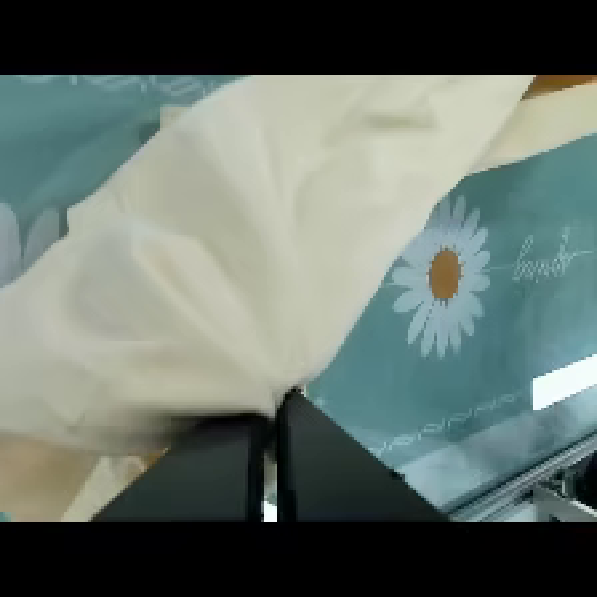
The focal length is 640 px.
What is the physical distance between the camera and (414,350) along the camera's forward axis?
1.543ft

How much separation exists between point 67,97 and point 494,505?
1.498ft

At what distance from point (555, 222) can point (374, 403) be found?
0.271m

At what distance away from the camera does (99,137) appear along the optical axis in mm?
300

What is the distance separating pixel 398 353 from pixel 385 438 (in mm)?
62

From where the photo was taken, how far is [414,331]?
1.537ft

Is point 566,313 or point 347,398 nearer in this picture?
point 347,398

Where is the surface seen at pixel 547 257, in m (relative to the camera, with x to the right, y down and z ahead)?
(0.244, -0.047, 0.580)

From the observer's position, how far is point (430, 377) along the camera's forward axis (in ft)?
1.594

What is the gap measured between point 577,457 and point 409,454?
0.794ft

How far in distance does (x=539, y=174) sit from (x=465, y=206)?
0.368 ft

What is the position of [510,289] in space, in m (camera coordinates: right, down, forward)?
(0.198, -0.017, 0.545)

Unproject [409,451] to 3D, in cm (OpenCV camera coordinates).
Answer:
(9.7, 10.7, 47.6)

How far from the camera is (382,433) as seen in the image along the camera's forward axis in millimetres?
456

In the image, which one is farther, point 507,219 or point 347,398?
point 507,219

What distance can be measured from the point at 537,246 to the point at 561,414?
171 mm

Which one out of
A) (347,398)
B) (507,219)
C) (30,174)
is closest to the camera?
(30,174)

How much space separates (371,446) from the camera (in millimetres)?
451

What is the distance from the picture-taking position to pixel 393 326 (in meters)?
0.454

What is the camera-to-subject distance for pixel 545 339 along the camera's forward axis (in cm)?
58.9

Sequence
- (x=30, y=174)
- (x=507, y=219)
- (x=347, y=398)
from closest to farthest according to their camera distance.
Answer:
(x=30, y=174), (x=347, y=398), (x=507, y=219)

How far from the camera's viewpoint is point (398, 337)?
0.458 meters

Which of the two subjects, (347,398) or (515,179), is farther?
(515,179)
